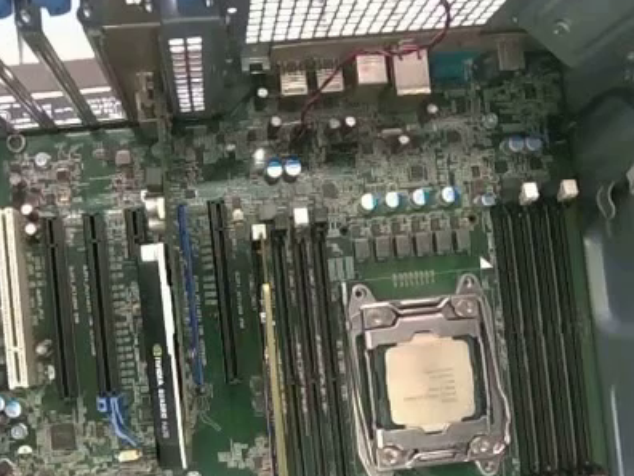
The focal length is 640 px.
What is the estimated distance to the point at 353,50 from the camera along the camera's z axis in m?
0.31

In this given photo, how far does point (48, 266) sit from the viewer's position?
0.29 m

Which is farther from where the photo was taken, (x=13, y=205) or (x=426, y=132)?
(x=426, y=132)

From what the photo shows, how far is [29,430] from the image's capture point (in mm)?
290

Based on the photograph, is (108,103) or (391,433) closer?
(108,103)

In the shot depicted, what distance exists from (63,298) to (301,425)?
0.13 m

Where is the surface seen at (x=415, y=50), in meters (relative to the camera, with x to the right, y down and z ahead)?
(0.045, -0.087, 0.311)

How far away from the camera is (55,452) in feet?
0.95

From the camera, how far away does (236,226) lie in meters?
0.32

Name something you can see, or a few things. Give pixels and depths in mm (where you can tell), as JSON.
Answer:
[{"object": "processor socket", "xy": [425, 383], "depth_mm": 315}, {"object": "stick", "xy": [274, 425]}]

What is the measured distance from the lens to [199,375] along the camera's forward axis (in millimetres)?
302

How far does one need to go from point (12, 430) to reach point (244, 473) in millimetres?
115

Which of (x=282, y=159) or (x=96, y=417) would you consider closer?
(x=96, y=417)

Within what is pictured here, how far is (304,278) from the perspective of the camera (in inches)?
12.47

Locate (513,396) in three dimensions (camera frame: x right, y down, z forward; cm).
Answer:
(9.9, 8.1, 32.8)

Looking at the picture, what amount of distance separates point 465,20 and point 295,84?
0.267 ft

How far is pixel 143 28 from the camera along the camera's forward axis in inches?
8.36

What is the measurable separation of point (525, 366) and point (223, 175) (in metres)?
0.18
